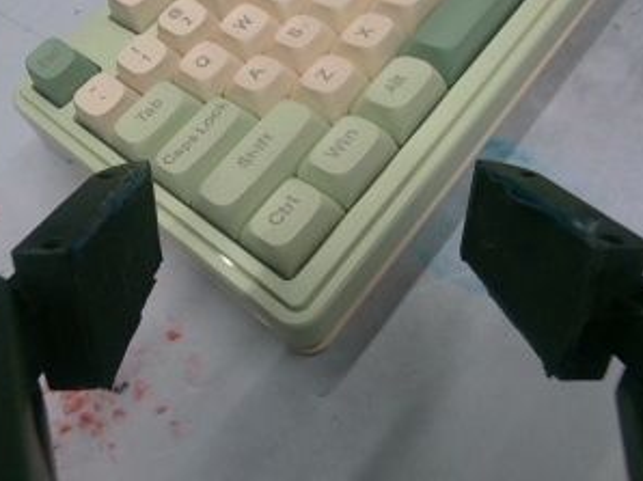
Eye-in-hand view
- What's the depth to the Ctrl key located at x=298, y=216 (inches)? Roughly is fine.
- 4 inches
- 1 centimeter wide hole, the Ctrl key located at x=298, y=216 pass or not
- No
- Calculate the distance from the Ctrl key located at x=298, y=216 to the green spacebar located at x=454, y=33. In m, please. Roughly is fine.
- 0.07 meters
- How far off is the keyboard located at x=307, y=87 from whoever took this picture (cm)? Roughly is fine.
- 13 centimeters
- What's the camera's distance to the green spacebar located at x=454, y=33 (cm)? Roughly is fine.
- 13 centimeters
